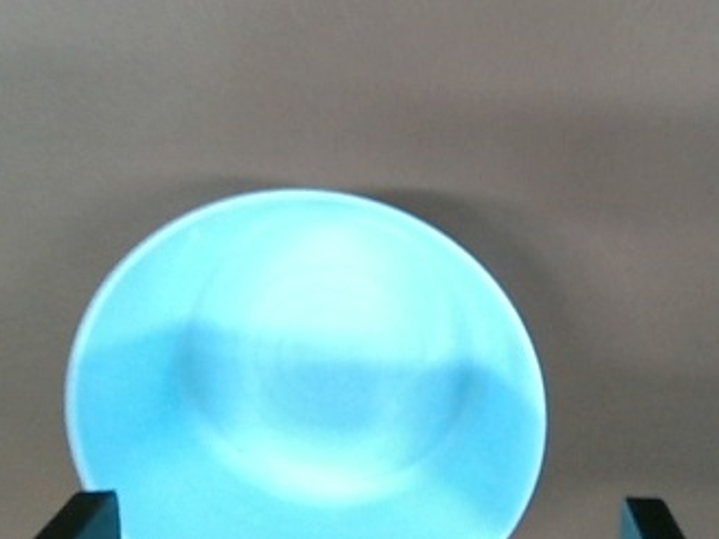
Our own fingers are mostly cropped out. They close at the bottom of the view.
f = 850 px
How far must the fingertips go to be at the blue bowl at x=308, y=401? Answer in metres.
0.096 m
